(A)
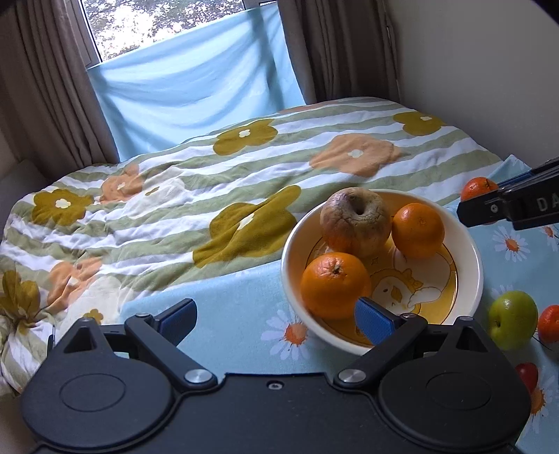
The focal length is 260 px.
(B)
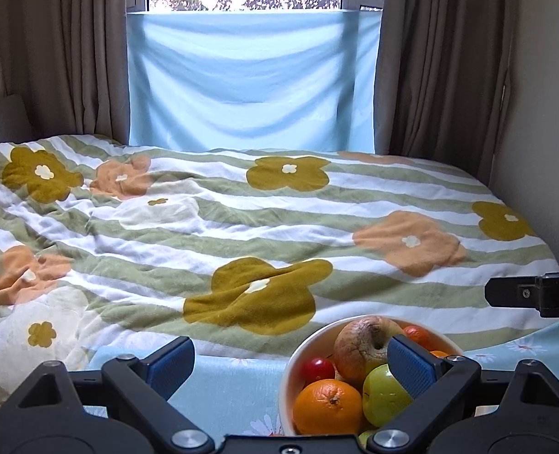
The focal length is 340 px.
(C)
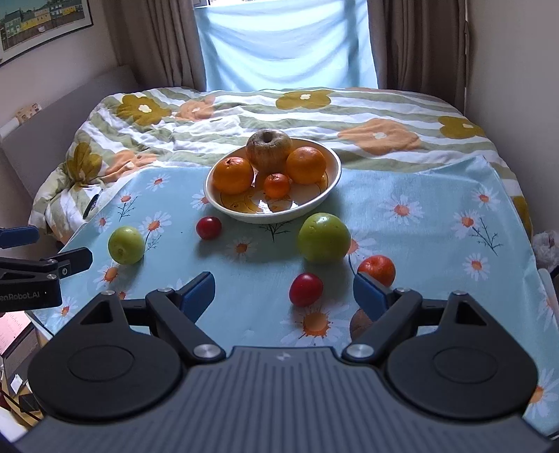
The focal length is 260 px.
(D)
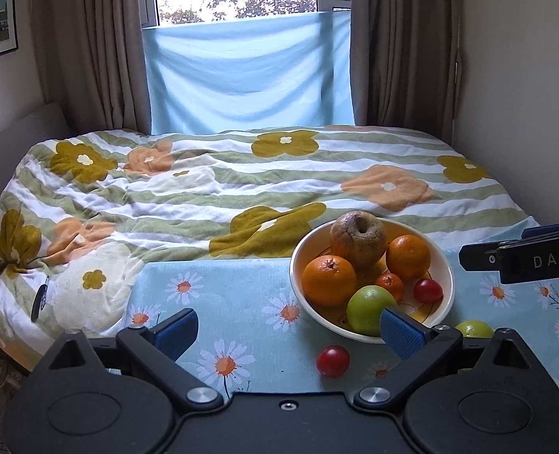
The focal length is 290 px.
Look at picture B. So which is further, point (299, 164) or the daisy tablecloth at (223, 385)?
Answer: Looks like point (299, 164).
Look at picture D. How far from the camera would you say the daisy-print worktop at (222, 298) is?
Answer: I'd say 13.8 in.
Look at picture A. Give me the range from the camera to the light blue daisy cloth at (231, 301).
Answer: I'd say 10.7 in.
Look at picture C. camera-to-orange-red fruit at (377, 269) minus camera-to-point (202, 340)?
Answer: My estimate is 6.7 in.
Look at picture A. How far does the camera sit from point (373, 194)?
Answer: Around 9.5 in.
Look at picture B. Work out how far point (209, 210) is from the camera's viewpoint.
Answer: Its depth is about 36.7 in.
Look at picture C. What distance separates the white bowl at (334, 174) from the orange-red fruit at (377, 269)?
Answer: About 6.6 in.
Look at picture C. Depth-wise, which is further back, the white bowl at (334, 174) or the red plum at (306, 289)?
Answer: I think the white bowl.
